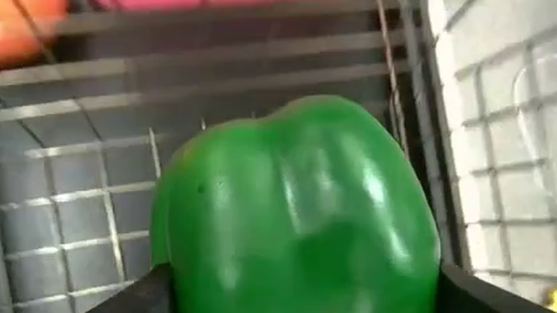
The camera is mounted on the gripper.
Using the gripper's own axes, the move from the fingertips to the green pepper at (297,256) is 0.2 inches left, 0.6 inches up and 0.4 inches back.
